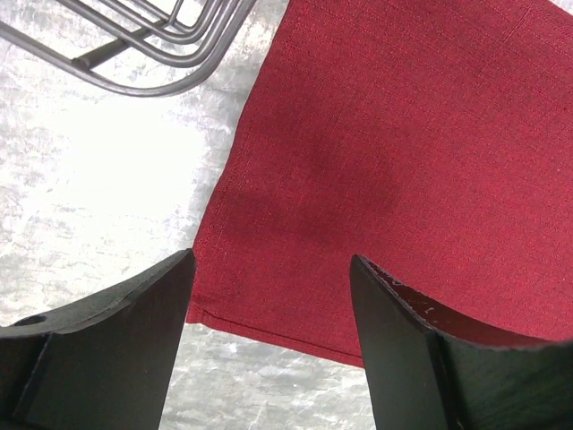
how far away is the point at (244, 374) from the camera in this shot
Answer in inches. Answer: 10.3in
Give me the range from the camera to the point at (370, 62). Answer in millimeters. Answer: 186mm
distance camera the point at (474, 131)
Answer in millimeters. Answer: 204mm
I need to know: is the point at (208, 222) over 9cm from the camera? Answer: yes
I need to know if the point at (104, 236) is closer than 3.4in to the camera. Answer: no
